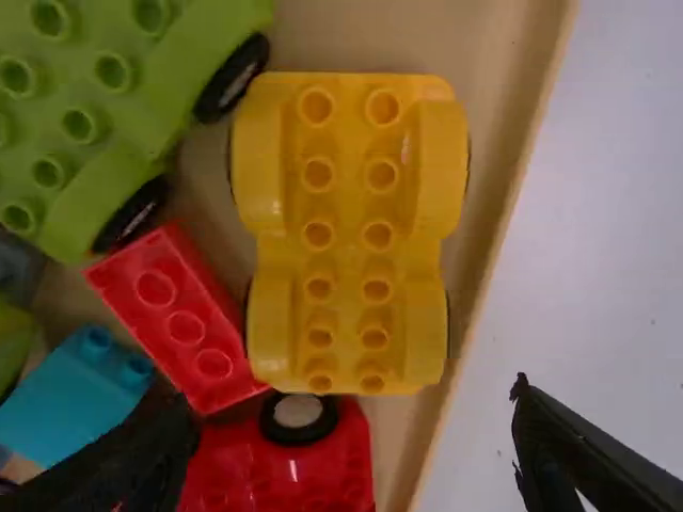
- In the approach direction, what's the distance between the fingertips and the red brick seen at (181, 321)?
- Around 1.6 in to go.
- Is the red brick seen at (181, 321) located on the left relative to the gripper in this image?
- Yes.
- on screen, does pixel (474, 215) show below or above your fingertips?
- In the image, pixel (474, 215) is above the fingertips.
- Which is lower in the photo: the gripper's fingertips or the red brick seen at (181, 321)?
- The gripper's fingertips are lower in the photo.
